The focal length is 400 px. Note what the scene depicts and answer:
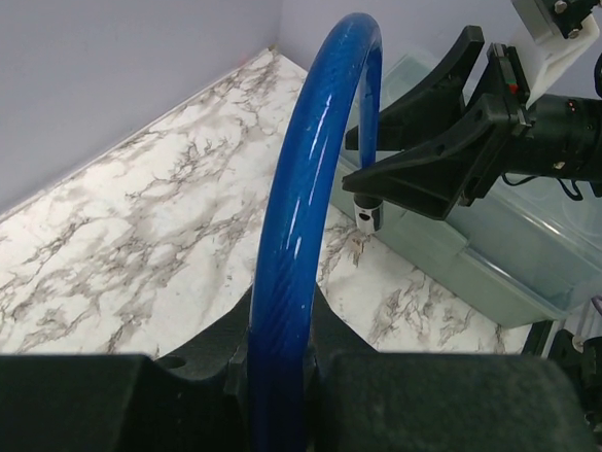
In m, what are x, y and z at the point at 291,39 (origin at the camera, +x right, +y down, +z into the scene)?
(-0.020, -0.399, 0.870)

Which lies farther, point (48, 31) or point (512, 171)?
point (48, 31)

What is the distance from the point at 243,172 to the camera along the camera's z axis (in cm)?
68.7

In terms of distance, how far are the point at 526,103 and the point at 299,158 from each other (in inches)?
8.60

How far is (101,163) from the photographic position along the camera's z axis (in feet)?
2.099

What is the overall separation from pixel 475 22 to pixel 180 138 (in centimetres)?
52.1

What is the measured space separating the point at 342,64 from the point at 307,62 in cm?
82.9

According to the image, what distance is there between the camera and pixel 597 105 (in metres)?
0.267

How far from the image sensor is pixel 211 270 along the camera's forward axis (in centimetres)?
58.5

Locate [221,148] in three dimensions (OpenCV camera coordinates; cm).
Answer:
(-13.7, -13.4, 70.4)

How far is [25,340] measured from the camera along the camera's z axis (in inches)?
19.22

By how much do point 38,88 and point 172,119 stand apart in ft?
0.774

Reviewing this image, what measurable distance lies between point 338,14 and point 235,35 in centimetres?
20.0

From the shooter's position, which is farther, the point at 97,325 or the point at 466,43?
the point at 97,325

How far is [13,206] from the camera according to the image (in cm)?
57.2

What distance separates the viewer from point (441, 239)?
542 mm

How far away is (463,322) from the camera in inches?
24.62

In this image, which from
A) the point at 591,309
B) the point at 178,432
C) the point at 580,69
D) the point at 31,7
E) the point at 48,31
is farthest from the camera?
the point at 591,309

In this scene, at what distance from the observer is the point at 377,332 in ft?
1.928

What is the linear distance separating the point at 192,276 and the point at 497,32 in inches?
23.66

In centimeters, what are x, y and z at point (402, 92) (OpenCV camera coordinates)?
(14.0, -18.4, 55.6)

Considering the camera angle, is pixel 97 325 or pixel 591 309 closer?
pixel 97 325

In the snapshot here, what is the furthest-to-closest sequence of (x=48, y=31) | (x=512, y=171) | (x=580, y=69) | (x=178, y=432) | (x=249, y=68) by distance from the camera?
(x=249, y=68)
(x=580, y=69)
(x=48, y=31)
(x=512, y=171)
(x=178, y=432)
